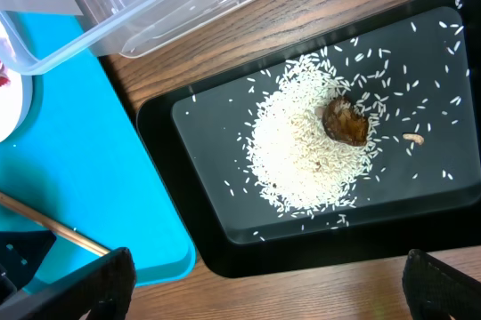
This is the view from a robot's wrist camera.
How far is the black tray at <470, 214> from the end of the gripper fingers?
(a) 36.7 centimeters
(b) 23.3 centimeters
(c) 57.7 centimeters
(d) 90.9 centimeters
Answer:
(b)
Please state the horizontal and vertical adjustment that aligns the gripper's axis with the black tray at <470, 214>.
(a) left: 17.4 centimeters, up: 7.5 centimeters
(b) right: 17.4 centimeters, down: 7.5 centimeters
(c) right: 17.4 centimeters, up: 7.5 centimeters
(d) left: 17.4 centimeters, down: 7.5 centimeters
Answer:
(b)
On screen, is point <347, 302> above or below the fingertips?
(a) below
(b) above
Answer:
(a)
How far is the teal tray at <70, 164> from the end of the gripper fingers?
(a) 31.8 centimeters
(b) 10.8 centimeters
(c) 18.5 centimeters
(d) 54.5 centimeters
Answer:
(a)
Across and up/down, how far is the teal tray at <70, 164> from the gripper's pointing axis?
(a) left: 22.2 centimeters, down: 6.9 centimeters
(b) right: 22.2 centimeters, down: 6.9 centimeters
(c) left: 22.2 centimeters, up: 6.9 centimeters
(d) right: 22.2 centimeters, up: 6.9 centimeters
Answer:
(a)
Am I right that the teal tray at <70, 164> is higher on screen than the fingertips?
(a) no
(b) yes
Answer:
(b)
